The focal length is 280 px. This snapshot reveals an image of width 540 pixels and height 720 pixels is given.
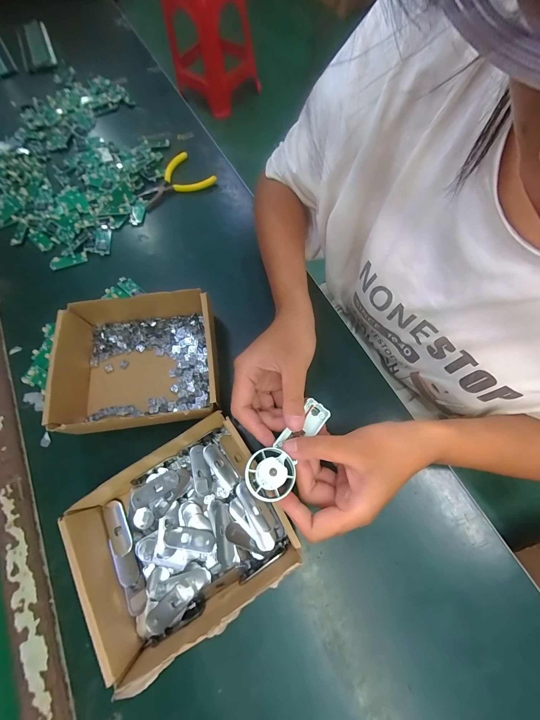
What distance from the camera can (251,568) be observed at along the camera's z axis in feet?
0.86

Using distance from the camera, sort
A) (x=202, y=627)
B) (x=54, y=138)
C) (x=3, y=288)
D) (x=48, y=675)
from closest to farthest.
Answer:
(x=202, y=627) → (x=48, y=675) → (x=3, y=288) → (x=54, y=138)

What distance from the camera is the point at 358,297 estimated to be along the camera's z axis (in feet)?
1.11

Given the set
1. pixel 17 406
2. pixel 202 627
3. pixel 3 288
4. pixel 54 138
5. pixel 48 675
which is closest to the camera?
pixel 202 627

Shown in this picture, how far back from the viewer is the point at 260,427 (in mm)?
246

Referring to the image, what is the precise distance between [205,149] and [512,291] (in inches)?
21.01

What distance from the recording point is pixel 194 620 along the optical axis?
9.42 inches

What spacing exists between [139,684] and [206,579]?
7.5cm

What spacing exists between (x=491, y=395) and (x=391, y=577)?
193 mm

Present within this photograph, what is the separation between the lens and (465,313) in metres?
0.23

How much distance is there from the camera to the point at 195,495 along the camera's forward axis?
0.29 m

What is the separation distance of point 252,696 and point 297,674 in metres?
0.04

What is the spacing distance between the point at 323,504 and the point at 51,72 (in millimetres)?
908

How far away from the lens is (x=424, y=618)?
25.4 centimetres

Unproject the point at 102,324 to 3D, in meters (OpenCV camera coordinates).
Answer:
(-0.209, -0.045, 0.355)

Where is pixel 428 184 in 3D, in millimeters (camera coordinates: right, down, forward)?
(120, -133, 214)

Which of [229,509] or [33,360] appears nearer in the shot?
[229,509]

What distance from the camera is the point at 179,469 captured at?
0.980 ft

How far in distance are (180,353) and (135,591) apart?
0.24 metres

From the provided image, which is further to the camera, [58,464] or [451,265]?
[58,464]

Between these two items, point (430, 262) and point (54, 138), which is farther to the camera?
point (54, 138)

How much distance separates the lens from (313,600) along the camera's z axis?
10.25 inches

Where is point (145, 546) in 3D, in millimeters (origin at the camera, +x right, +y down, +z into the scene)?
(-119, 178, 270)
